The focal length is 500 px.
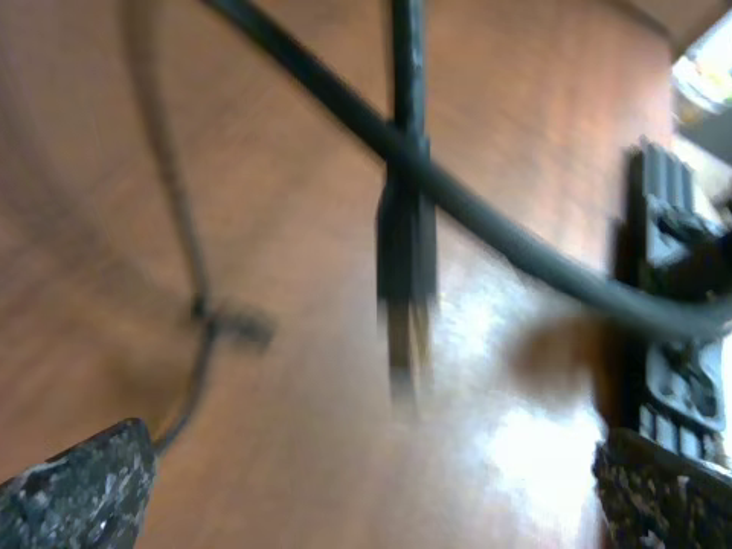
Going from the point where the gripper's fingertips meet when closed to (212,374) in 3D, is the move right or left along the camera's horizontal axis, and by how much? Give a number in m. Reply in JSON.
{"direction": "left", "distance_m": 0.081}

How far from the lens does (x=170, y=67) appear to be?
345 millimetres

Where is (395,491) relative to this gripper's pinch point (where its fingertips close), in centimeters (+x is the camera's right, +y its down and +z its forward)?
(1.3, 8.0, 16.3)

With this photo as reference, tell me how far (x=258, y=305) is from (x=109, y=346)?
0.08m

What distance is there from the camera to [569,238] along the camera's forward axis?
1.328ft

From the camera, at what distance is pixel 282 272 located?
298mm

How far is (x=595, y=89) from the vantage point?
0.55m

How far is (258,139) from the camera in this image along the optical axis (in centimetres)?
34.1

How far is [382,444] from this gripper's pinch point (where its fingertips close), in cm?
18.2

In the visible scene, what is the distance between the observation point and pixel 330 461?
0.834 feet

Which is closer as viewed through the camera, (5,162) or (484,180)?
(5,162)

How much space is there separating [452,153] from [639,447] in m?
0.35

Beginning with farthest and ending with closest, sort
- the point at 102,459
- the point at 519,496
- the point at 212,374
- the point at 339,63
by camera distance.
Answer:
1. the point at 339,63
2. the point at 519,496
3. the point at 212,374
4. the point at 102,459

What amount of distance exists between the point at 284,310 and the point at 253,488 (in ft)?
0.31

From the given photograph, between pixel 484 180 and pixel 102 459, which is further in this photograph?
pixel 484 180

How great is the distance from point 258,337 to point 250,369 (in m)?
0.02

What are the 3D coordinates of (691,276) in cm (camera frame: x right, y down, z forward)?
(23.6, 0.2, 34.7)

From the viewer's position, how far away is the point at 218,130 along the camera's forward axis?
0.33m

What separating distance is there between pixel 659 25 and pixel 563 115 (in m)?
0.38

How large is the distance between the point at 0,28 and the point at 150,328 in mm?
222

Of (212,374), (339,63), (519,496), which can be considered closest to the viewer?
(212,374)

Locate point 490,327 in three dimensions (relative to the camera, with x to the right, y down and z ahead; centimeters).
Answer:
(8.4, 3.6, 33.2)

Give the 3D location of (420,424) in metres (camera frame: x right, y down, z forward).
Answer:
(0.031, 0.085, 0.280)

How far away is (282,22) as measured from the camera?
0.41 metres

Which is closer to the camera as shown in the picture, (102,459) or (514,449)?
(102,459)

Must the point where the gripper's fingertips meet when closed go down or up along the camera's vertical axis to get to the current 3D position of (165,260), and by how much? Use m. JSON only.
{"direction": "up", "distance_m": 0.042}

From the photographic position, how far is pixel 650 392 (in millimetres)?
319
